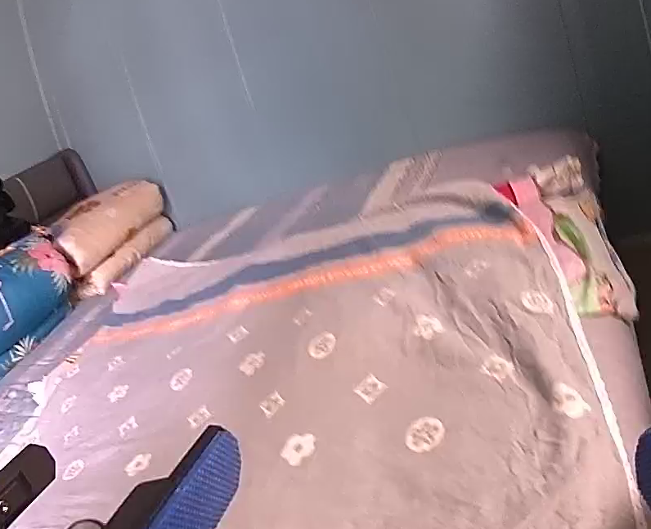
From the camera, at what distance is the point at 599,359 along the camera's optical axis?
488 mm

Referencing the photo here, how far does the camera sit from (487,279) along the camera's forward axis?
660 millimetres

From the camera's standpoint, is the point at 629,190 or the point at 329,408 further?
the point at 629,190

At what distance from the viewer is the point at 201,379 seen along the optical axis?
80.9 centimetres

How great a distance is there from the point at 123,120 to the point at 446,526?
2.322 metres

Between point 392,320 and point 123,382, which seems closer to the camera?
point 392,320

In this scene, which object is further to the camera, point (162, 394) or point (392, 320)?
point (162, 394)

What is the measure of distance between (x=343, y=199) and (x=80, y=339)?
0.941 meters

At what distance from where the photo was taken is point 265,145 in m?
1.989

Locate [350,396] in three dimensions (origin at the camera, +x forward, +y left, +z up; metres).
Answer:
(0.614, -0.028, -0.164)

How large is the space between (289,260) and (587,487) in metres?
0.787

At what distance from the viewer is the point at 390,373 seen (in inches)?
24.37

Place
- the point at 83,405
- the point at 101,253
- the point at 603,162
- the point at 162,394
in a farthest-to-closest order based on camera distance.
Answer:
the point at 101,253 > the point at 603,162 > the point at 83,405 > the point at 162,394

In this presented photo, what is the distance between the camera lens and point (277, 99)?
1.877 metres

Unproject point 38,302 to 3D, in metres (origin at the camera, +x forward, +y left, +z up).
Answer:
(1.528, 1.005, -0.113)

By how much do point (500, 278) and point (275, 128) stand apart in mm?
1470

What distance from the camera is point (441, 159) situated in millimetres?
1607

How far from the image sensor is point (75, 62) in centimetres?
219.3

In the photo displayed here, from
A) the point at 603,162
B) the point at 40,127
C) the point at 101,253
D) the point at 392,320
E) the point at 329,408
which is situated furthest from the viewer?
the point at 40,127

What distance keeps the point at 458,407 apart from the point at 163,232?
1953mm

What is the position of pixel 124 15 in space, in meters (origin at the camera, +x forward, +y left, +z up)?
(1.972, 0.973, 1.110)

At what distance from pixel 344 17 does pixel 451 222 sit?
3.661ft

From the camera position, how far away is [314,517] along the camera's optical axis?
1.510 ft
